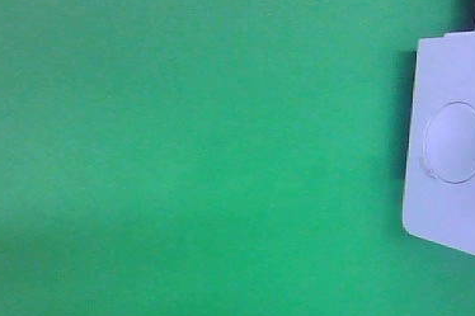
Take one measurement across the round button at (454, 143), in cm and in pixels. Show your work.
True size: about 3.3 cm
Opposite edges: (454, 103), (454, 182)
Apparent size = 182 - 103 = 79 px
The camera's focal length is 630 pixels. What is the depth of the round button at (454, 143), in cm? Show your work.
Distance = focal length * true size / apparent size = 630 * 3.3 / 79 = 26.3 cm
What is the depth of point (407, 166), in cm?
29.8
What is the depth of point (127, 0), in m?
0.238
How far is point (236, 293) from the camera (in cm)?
29.6
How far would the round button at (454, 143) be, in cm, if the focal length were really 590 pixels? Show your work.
Distance = focal length * true size / apparent size = 590 * 3.3 / 79 = 24.6 cm
